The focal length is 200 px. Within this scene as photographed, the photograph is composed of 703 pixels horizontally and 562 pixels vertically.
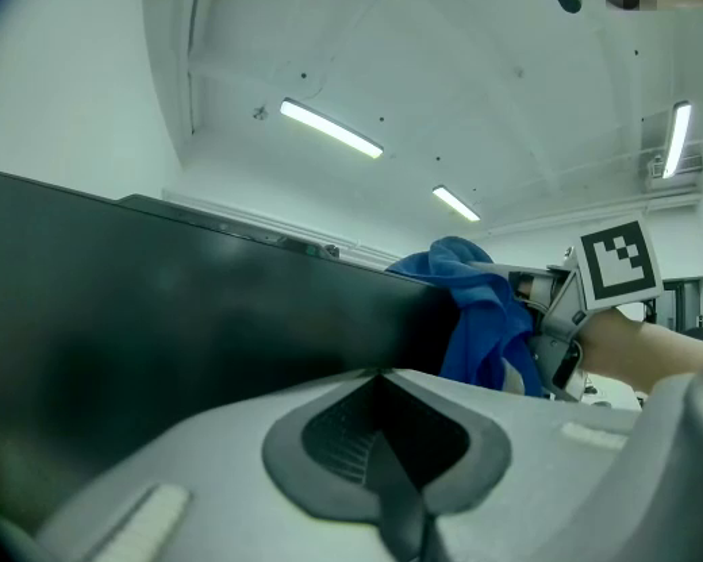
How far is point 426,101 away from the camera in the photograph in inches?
68.70

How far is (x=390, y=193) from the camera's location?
3.502 meters

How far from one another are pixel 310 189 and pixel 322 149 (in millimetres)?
657

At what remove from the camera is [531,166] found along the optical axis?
2026 millimetres

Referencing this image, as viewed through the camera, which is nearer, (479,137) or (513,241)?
(479,137)

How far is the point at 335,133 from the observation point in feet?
6.021

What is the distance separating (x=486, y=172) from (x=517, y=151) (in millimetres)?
609

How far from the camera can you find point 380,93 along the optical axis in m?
1.785

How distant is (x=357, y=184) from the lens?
3358mm

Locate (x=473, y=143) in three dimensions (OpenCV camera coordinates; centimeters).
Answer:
(161.8, -186.0, 211.0)

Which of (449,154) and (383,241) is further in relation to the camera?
(383,241)

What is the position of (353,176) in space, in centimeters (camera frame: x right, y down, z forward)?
(0.7, -176.0, 317.8)

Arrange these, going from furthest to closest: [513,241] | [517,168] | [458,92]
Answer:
[513,241], [517,168], [458,92]

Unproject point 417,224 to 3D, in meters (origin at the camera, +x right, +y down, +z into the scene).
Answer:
(1.369, -1.182, 4.033)

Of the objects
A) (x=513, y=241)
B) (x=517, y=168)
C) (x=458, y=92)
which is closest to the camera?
(x=458, y=92)

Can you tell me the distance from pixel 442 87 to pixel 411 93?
357 mm

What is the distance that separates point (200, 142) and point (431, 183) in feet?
12.259

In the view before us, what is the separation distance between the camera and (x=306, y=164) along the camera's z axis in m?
3.013

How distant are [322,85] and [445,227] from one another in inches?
142.95

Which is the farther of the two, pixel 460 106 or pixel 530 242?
pixel 530 242

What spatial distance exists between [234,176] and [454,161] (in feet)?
10.661

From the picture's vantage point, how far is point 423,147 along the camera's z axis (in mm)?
2434

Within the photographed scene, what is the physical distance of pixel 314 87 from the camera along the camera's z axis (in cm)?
177.2
